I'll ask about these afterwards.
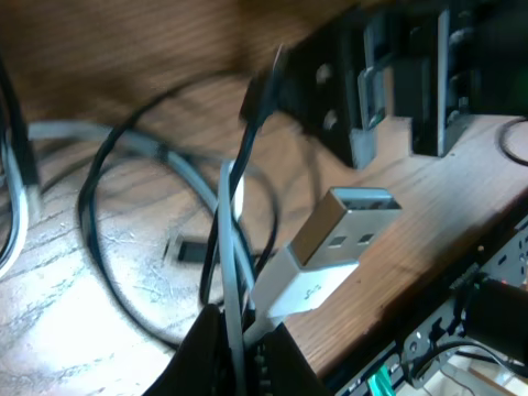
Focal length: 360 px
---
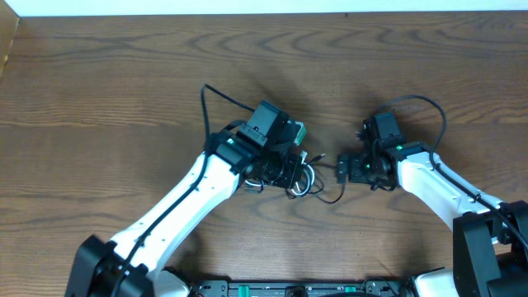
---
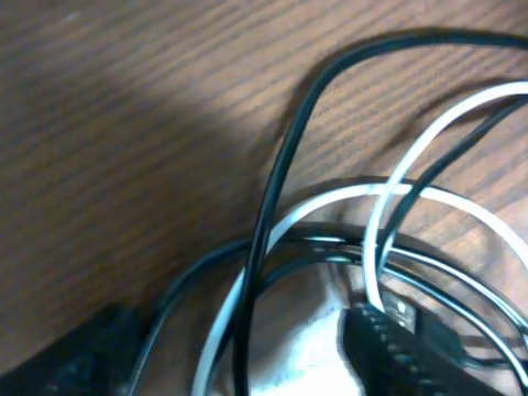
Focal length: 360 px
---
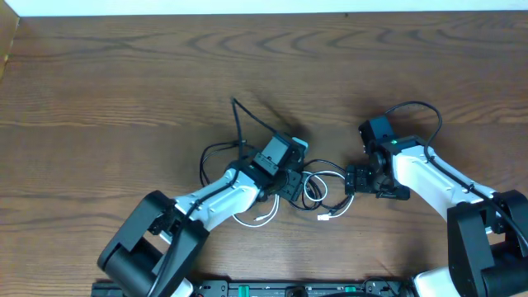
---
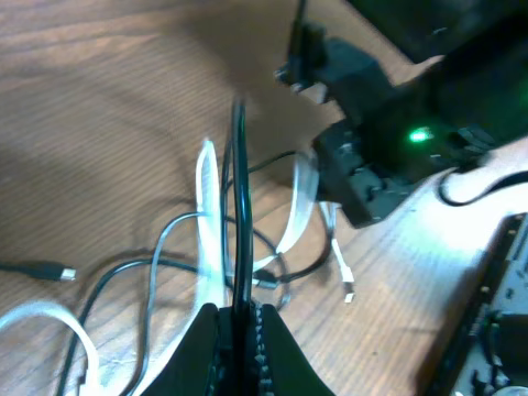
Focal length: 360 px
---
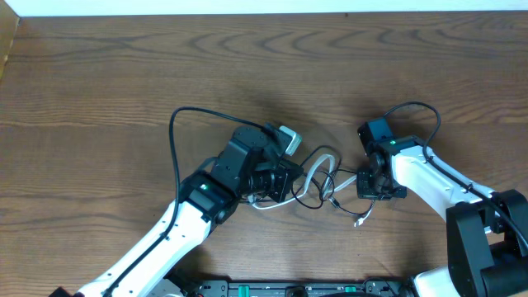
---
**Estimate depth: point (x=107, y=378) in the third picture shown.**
3.2 inches

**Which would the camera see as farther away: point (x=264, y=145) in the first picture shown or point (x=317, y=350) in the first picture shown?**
Point (x=317, y=350) in the first picture shown

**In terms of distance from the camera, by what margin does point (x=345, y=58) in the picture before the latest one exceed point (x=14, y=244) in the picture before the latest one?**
1.5 inches

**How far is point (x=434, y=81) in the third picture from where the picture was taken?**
4.7 inches

